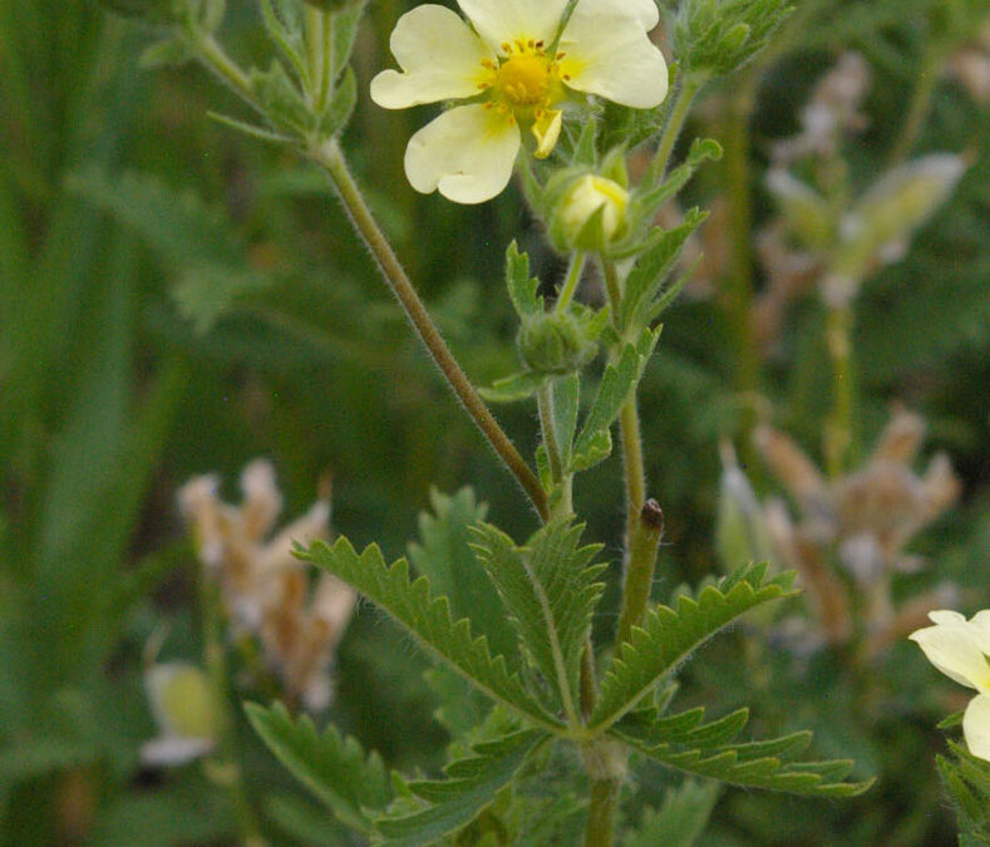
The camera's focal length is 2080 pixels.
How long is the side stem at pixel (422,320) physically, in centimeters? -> 3.5
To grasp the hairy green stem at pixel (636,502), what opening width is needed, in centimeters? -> 0.2
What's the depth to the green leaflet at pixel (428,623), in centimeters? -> 16.3
